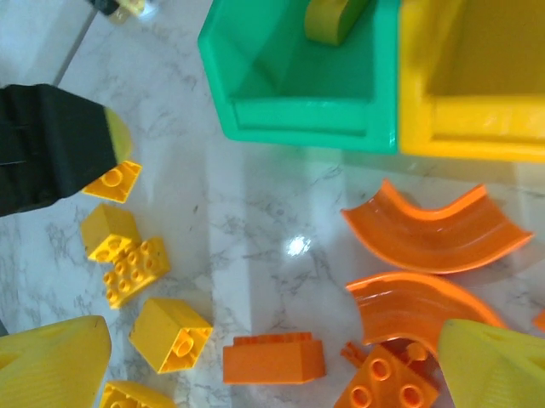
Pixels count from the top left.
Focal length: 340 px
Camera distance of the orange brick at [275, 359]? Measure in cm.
16.9cm
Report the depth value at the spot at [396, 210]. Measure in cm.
18.0cm
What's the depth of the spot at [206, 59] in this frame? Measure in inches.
8.2in
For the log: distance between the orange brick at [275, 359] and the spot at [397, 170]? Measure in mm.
127mm
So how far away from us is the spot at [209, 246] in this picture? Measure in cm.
25.4cm
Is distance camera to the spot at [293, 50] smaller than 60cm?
Yes
